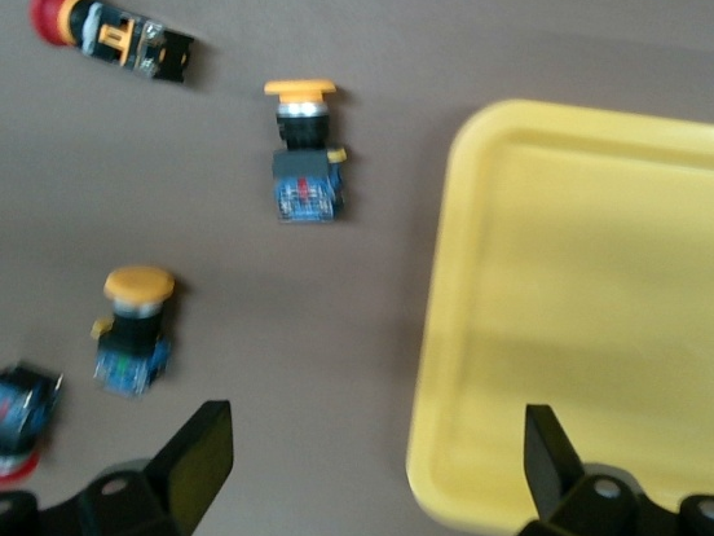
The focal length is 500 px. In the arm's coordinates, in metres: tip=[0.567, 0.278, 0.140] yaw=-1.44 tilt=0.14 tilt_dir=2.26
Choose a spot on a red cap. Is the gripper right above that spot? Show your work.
Red cap: at (52, 9)
Going straight down, the gripper lands at: (425, 283)
Offset right in the picture: about -0.196 m
Offset up in the picture: about 0.159 m
Picture right, in the arm's axes = (cos(yaw), sin(yaw)) = (cos(-1.44), sin(-1.44)) = (0.130, -0.991)
Picture up, in the arm's axes = (-sin(yaw), cos(yaw)) = (0.991, 0.130)
Move = offset right * picture right + offset up * picture up = -0.196 * (0.130, -0.991) + 0.159 * (0.991, 0.130) = (0.132, 0.215) m
Target = tip + move = (0.567, 0.278) + (0.132, 0.215) = (0.699, 0.493) m
Distance to move = sqrt(0.132^2 + 0.215^2) = 0.252 m
Lined up (within 0.02 m)? 0.252 >= 0.02, so no
